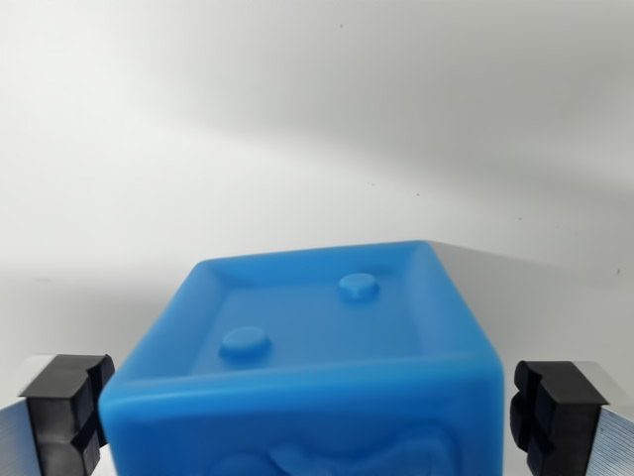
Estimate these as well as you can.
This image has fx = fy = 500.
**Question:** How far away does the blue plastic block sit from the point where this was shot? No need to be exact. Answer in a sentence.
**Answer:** The distance between the lens and the blue plastic block is 3 in.

